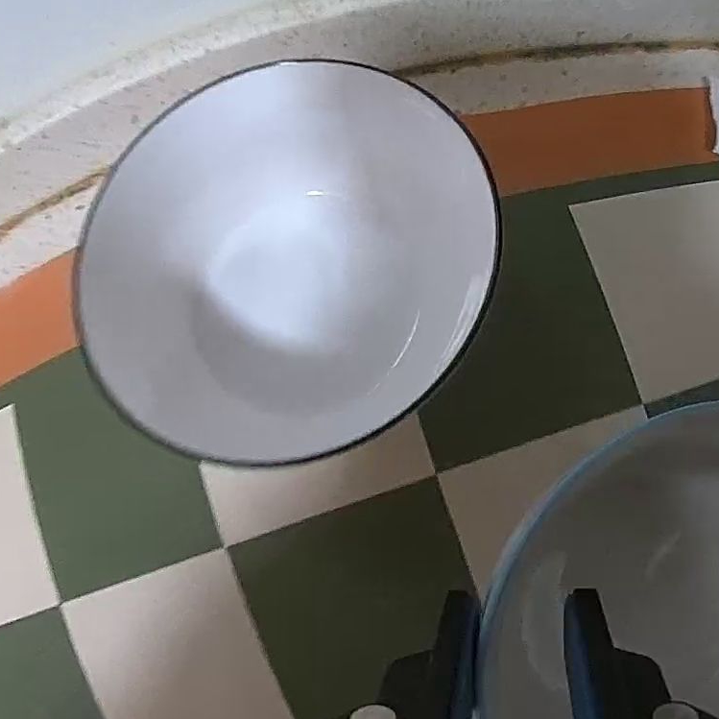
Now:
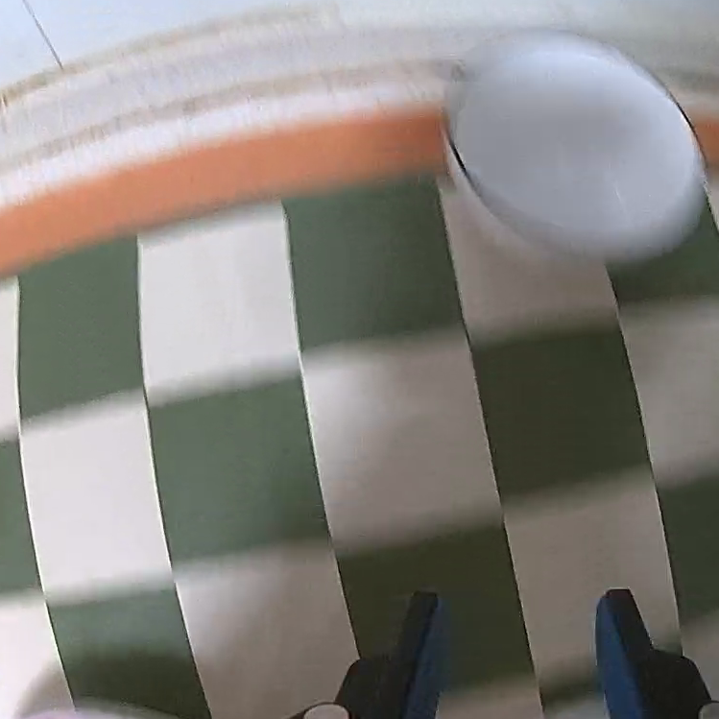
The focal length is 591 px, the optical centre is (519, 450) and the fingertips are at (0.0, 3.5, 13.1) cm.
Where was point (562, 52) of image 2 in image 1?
[239, 93]
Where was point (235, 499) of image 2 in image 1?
out of view
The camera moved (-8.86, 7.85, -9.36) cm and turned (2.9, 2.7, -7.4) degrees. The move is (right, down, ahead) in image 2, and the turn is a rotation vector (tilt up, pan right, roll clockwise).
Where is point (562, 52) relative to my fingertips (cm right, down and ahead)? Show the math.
In image 1: (239, 93)
Lens distortion: too large to triangulate
Estimated depth ≈ 23.0 cm
Right of the camera ≈ 2.0 cm
Down from the camera ≈ -18.6 cm
Offset = (right, down, depth) - fingertips = (2.0, -18.6, 23.0) - (0.0, 3.5, 13.1) = (2.0, -22.1, 9.9) cm
Would closing now pinch that exact spot? no
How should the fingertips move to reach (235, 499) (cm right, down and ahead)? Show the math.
In image 1: out of view, so can't triangulate
Estimated depth ≈ 23.8 cm
Right of the camera ≈ -12.5 cm
Down from the camera ≈ 2.2 cm
Offset = (right, down, depth) - fingertips = (-12.5, 2.2, 23.8) - (0.0, 3.5, 13.1) = (-12.5, -1.3, 10.7) cm
Would closing now pinch that exact spot? no
